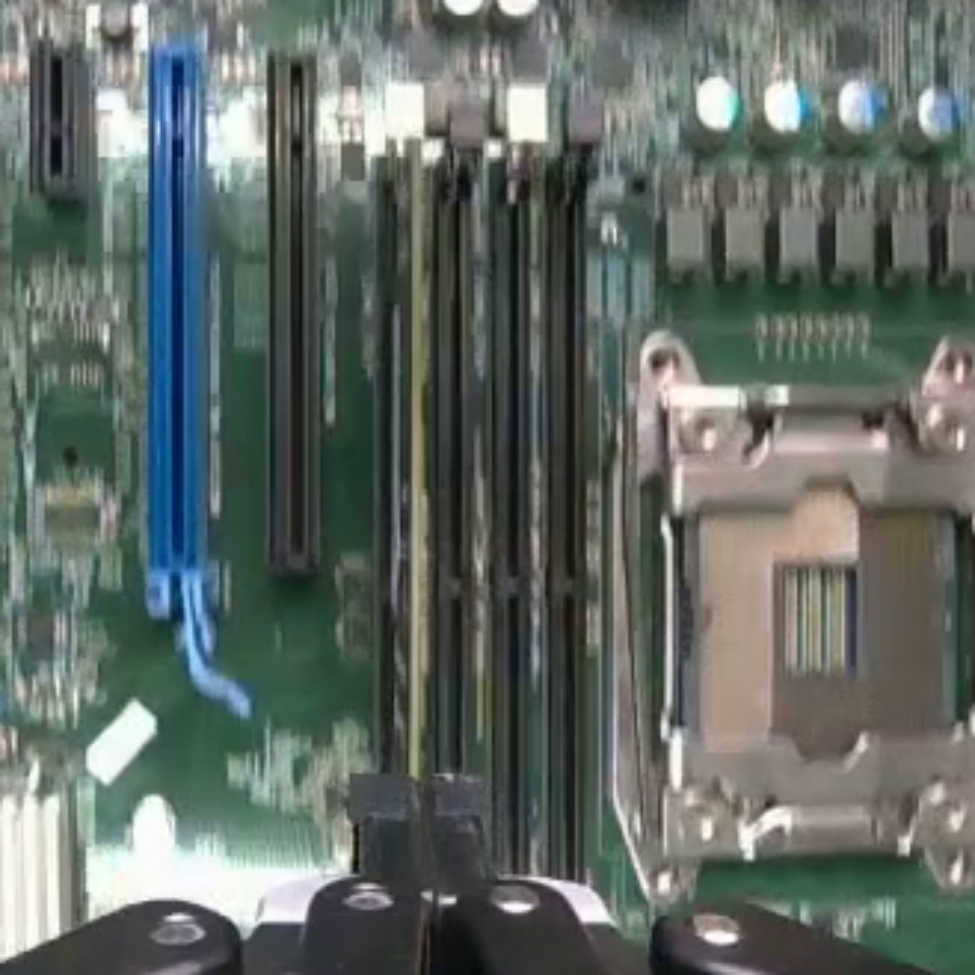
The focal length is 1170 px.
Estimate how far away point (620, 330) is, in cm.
21.3
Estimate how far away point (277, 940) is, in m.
0.108
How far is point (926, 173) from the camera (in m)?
0.217
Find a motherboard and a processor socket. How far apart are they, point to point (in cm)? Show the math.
Motherboard: pixel (457, 285), depth ≈ 20.9 cm
Processor socket: pixel (831, 706), depth ≈ 21.2 cm
Gap in the image plane ≈ 10.3 cm
Depth gap = 21.2 − 20.9 = 0.3 cm
Straight-line distance = √(gap in the image plane² + depth gap²) = √(10.3² + 0.3²) = 10.3 cm
